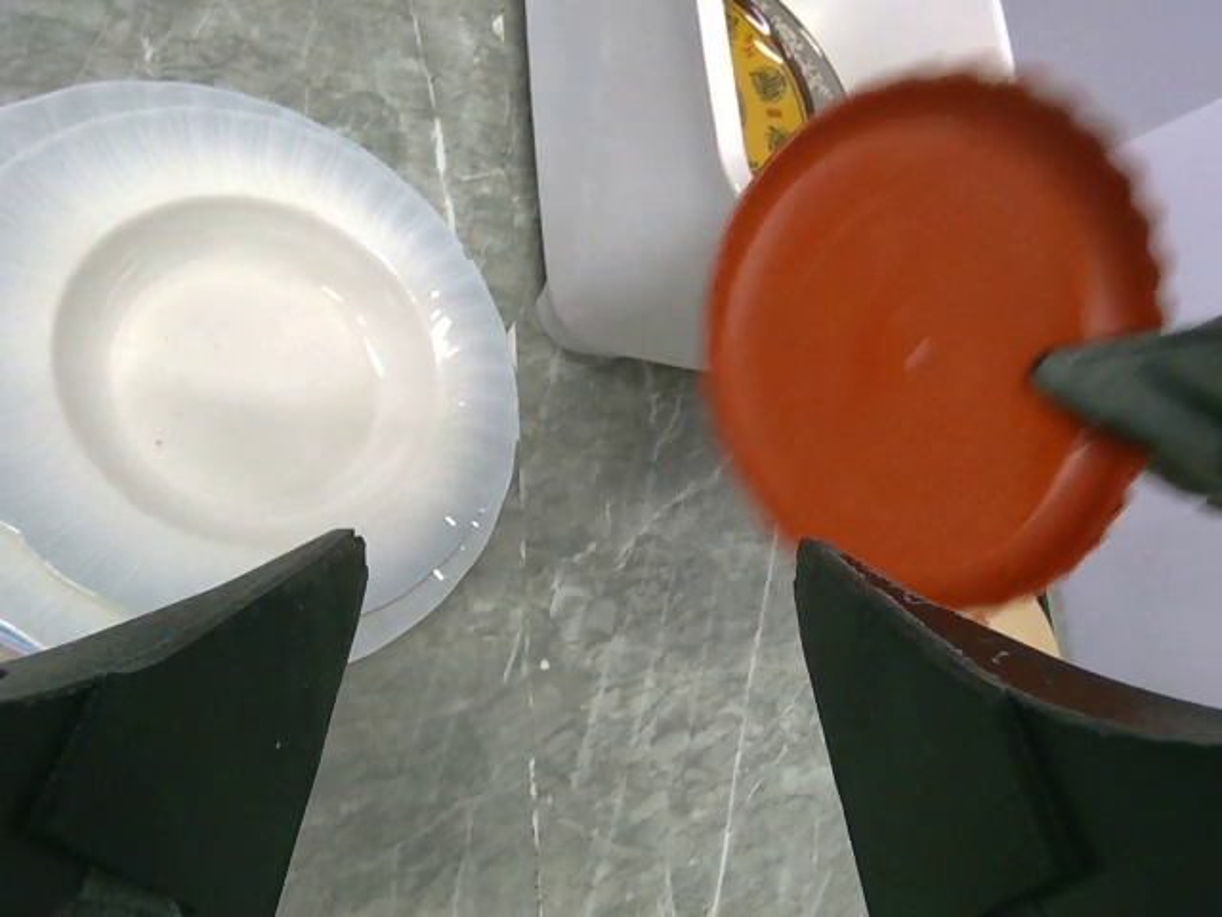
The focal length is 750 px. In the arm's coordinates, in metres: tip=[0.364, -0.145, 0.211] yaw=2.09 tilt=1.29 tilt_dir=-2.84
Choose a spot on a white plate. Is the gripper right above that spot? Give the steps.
White plate: at (111, 488)
Spot straight below the gripper: (297, 633)
Error right in the picture ≈ -0.075 m
Error up in the picture ≈ 0.034 m
Picture right, in the arm's axes = (cos(yaw), sin(yaw)) = (cos(2.09), sin(2.09)) = (-0.496, 0.868)
Picture up, in the arm's axes = (-sin(yaw), cos(yaw)) = (-0.868, -0.496)
Move = error right · picture right + error up · picture up = -0.075 · (-0.496, 0.868) + 0.034 · (-0.868, -0.496) = (0.008, -0.082) m
Goal = tip + move = (0.364, -0.145) + (0.008, -0.082) = (0.372, -0.227) m
Distance to move = √(0.008² + (-0.082)²) = 0.082 m
Lined up (within 0.02 m)? 0.082 ≥ 0.02, so no
